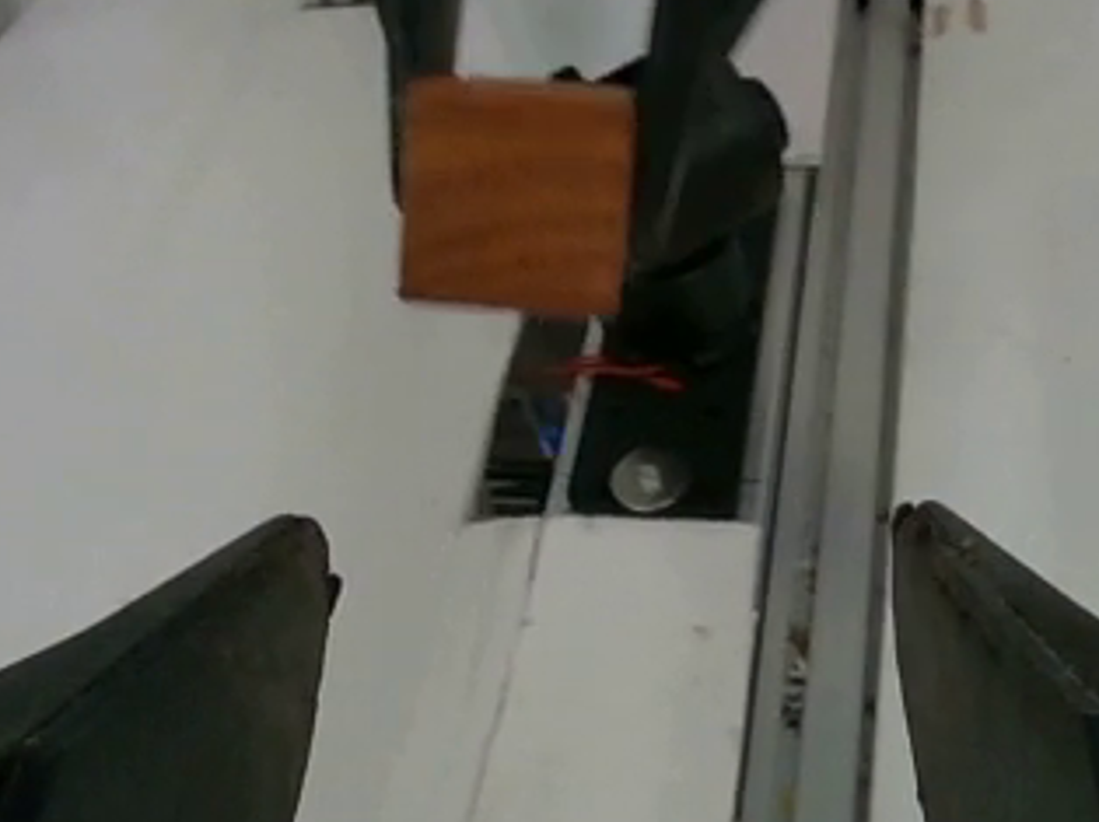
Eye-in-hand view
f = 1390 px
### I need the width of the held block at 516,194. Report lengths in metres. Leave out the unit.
0.031

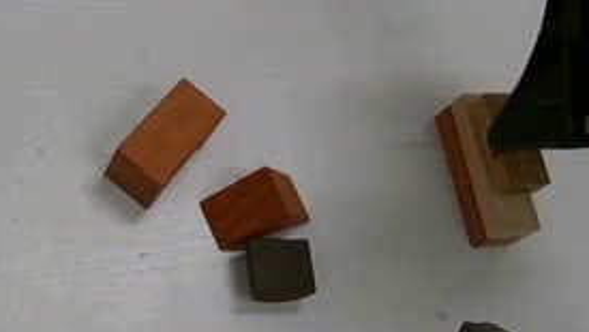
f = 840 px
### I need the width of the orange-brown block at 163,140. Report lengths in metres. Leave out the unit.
0.031

